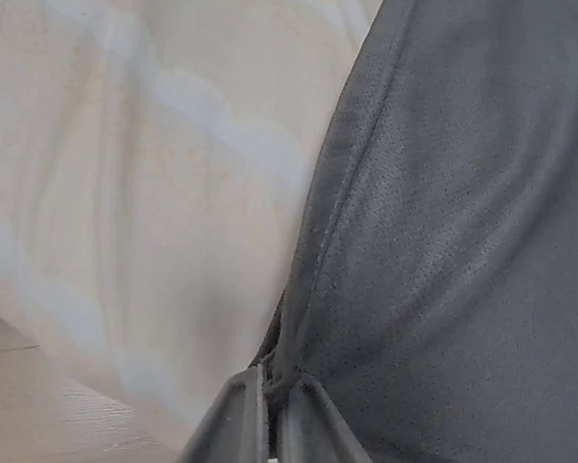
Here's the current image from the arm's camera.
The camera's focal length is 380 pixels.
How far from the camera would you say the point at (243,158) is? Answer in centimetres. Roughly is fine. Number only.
11
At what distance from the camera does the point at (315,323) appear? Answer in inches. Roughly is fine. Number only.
4
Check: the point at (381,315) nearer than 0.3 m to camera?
Yes.
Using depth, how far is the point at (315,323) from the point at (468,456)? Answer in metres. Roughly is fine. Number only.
0.08
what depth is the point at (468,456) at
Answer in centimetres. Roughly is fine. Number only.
12
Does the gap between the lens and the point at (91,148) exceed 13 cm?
No.
